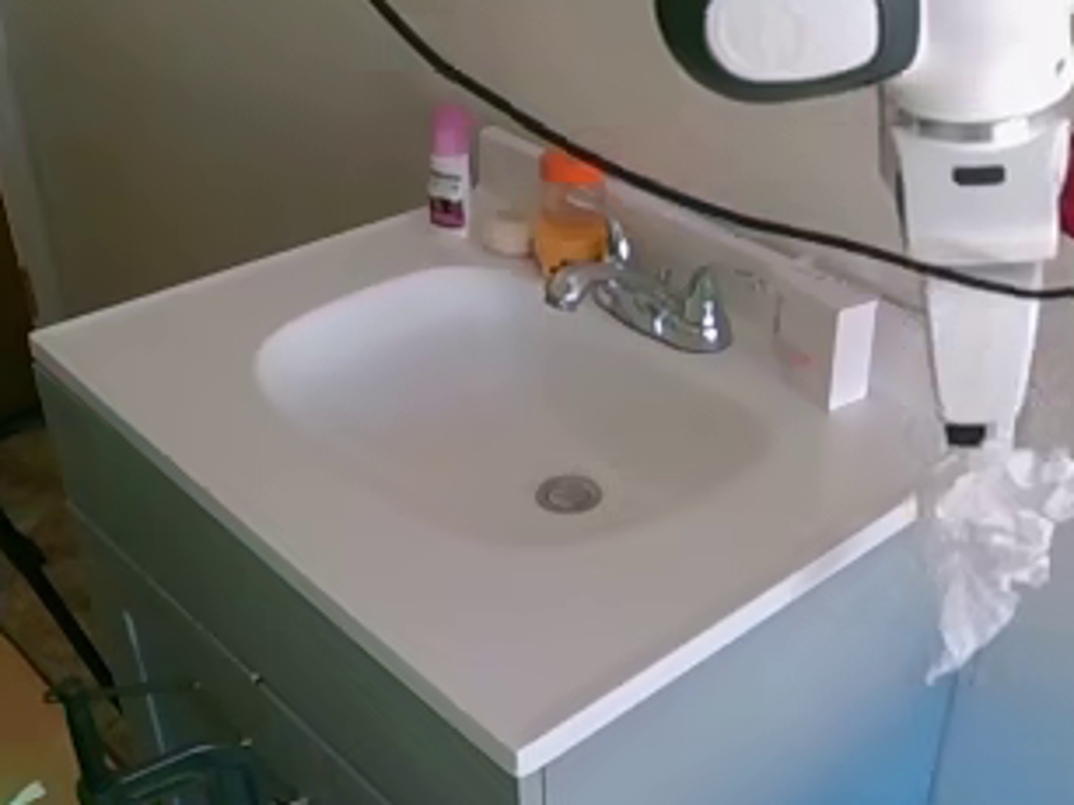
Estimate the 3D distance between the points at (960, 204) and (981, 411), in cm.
9.4
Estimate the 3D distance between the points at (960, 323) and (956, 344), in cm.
1.0
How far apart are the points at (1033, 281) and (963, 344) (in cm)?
3.9
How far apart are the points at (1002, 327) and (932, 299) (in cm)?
3.2
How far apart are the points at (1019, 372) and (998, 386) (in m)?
0.01
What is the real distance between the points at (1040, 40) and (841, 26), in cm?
8.6
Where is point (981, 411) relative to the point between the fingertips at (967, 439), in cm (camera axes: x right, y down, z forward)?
-2.4, -1.0, -14.2
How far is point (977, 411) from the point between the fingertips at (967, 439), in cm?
14.5
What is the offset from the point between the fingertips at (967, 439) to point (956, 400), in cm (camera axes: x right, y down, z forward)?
-3.5, -1.5, -14.4
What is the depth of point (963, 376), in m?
0.60
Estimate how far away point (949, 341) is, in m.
0.59
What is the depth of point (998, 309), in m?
0.58
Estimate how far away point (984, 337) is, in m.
0.59
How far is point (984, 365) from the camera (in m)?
0.59
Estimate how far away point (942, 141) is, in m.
0.59
